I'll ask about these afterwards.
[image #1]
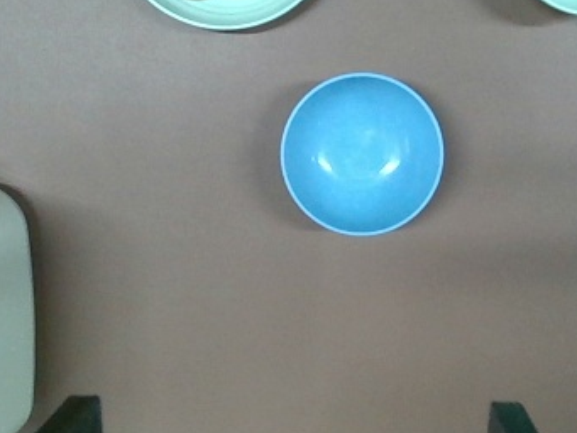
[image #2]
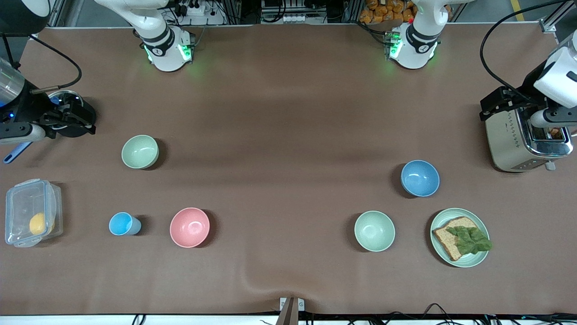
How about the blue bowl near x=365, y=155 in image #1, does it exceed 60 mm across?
Yes.
